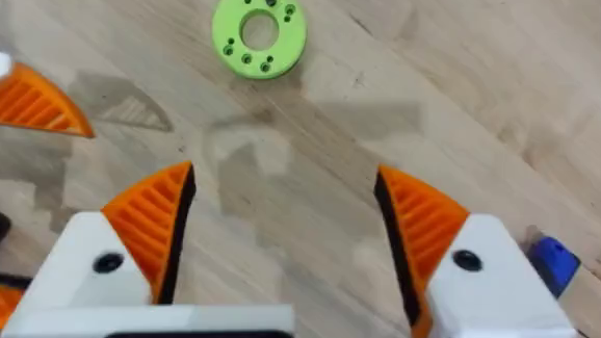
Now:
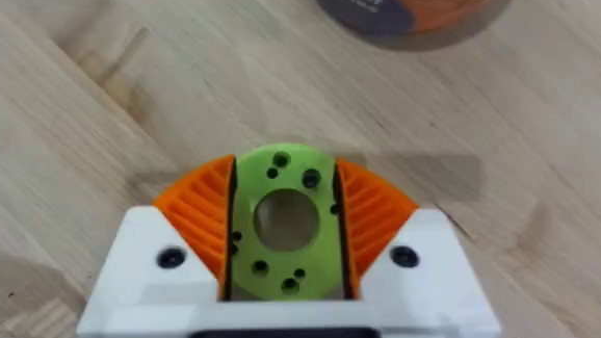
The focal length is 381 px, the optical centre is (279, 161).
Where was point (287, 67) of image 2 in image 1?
out of view
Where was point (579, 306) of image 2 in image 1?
[436, 66]
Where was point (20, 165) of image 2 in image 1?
[93, 17]
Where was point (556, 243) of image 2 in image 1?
[422, 30]
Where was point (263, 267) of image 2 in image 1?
[249, 58]
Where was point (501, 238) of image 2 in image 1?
[389, 30]
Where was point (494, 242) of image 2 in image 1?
[385, 33]
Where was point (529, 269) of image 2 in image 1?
[407, 47]
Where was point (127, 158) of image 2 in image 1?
[158, 5]
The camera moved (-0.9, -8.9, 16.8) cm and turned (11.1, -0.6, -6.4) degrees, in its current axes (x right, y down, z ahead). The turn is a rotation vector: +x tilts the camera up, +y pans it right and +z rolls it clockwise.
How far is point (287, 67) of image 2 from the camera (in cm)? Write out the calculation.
Match in image 1: out of view, so can't triangulate
Depth by eye: about 23.5 cm
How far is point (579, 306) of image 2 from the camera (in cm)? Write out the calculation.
Match in image 1: (436, 66)
Lens distortion: small
Without the rotation = (436, 66) rotated by (-11.1, 0.6, 6.4) degrees = (442, 159)
Parallax in y = 159 - 306 = -147 px
Pixels from centre = 159 - 161 = -2 px
Depth = (focal length * move down - pixels from centre * move ahead) / parallax = (381 * (-8.9) - (-2) * 16.8) / (-147) = (-3390.9 - (-33.6)) / (-147) = -3357.3 / (-147) = 22.8 cm
